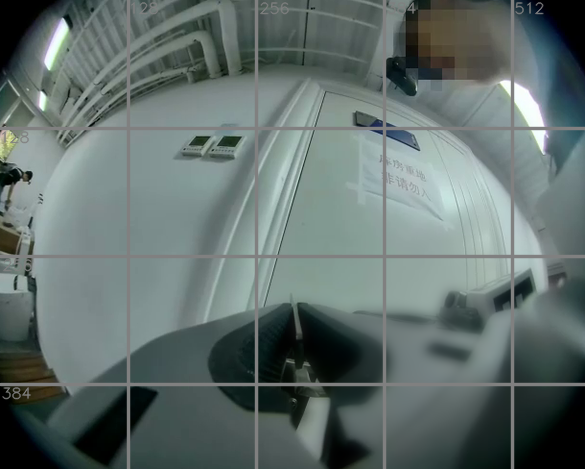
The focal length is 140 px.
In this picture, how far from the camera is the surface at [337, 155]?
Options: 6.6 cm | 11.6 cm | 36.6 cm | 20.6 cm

36.6 cm

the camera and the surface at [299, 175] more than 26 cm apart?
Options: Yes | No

Yes

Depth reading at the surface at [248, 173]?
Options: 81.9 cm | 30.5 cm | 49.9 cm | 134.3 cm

30.5 cm

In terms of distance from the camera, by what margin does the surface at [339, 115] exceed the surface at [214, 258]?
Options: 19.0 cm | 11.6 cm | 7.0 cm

19.0 cm

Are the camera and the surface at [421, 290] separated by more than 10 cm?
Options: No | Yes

Yes

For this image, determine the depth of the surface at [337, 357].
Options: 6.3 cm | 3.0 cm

6.3 cm

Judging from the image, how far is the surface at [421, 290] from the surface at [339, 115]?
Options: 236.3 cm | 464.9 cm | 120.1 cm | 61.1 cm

61.1 cm

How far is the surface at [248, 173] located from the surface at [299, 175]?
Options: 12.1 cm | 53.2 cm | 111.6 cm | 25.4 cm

12.1 cm

